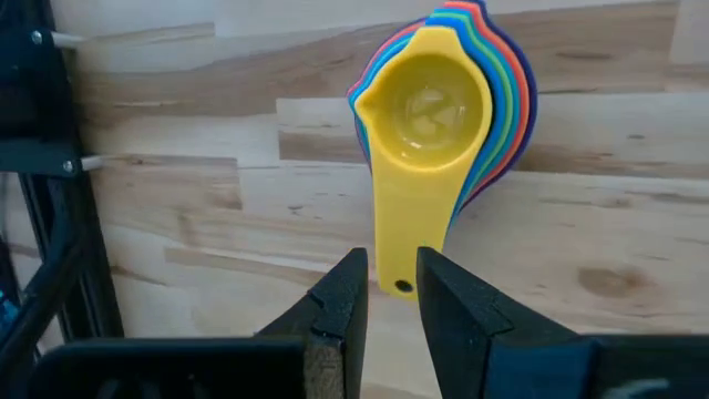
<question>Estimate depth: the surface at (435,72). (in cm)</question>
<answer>15.5 cm or so.</answer>
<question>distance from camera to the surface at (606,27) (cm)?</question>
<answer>Somewhere near 18.4 cm.</answer>
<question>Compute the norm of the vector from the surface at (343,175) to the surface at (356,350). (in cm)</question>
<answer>Around 19.1 cm.</answer>
